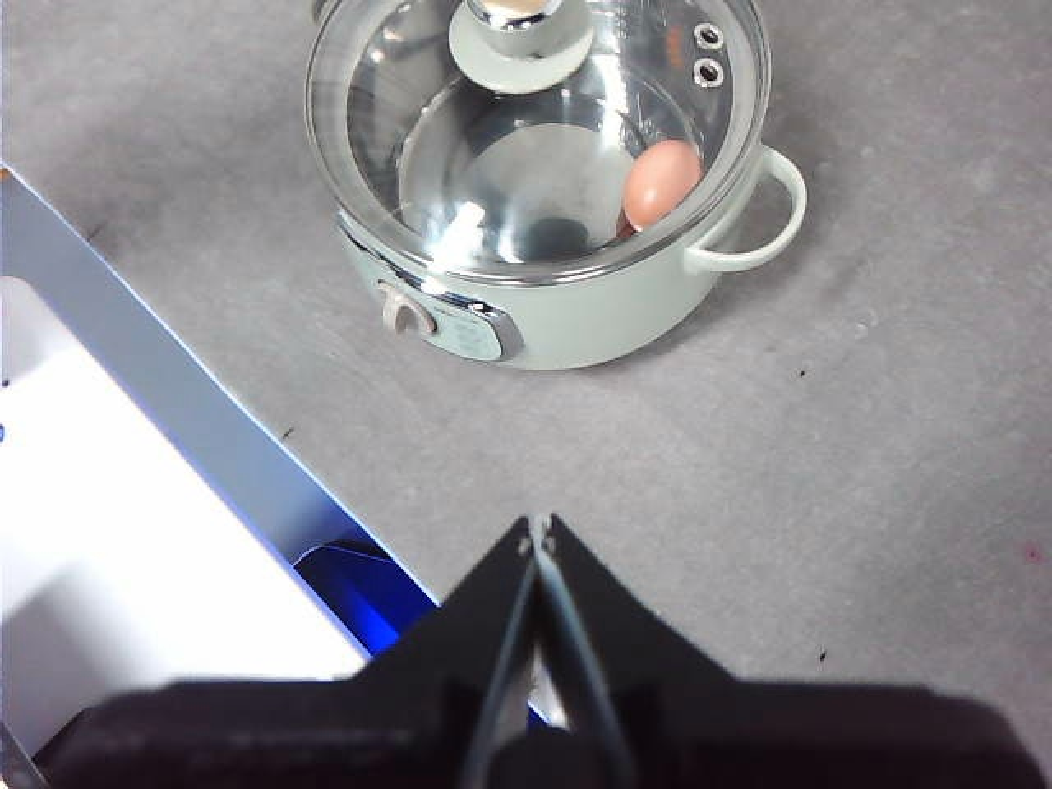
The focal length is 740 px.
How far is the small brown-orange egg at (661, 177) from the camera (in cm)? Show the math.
Real size: about 5.5 cm
Edge pixels: (624, 214), (693, 146)
Size in the image = sqrt((693 - 624)^2 + (214 - 146)^2) = 97 px
Depth = focal length * real size / size in the image = 740 * 5.5 / 97 = 42.0 cm
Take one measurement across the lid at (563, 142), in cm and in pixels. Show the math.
Real size: about 23.0 cm
Edge pixels: (313, 142), (755, 142)
Size in the image = 755 - 313 = 442 px
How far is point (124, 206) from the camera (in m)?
0.551
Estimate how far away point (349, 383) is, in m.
0.492
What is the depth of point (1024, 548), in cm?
42.2
